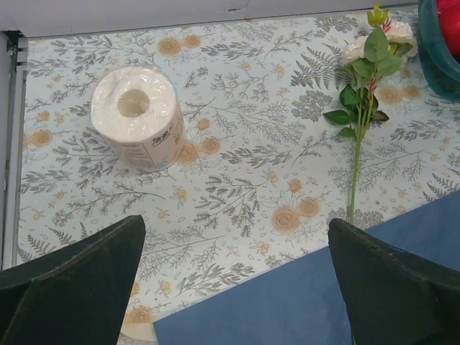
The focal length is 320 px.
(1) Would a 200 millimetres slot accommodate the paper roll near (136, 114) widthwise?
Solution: Yes.
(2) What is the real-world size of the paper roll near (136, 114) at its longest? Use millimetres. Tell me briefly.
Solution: Probably 142 millimetres.
